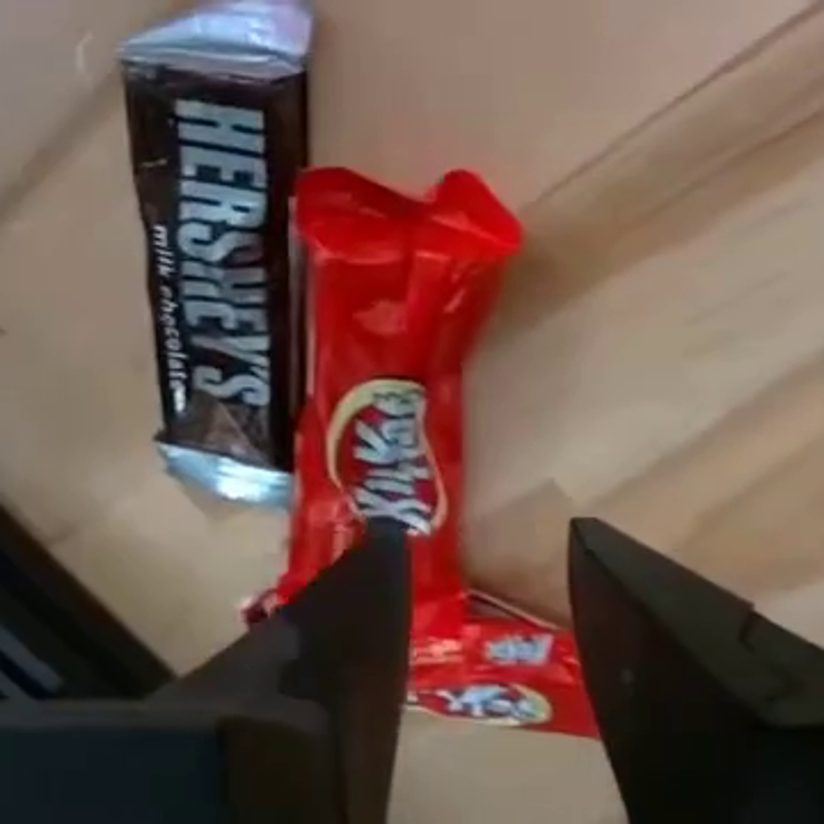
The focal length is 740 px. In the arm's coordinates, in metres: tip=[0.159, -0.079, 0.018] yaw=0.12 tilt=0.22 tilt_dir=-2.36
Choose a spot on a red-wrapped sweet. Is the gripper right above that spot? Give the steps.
Red-wrapped sweet: at (383, 436)
Going straight down, the gripper lands at: (507, 448)
Gap right in the picture ≈ -0.020 m
Gap up in the picture ≈ 0.008 m
Picture right, in the arm's axes = (cos(yaw), sin(yaw)) = (cos(0.12), sin(0.12)) = (0.993, 0.120)
Picture up, in the arm's axes = (-sin(yaw), cos(yaw)) = (-0.120, 0.993)
Move = gap right × picture right + gap up × picture up = -0.020 × (0.993, 0.120) + 0.008 × (-0.120, 0.993) = (-0.021, 0.006) m
New position = tip + move = (0.159, -0.079) + (-0.021, 0.006) = (0.138, -0.073) m
Distance to move = √((-0.021)² + 0.006²) = 0.022 m
Lined up (within 0.02 m)? 0.022 ≥ 0.02, so no
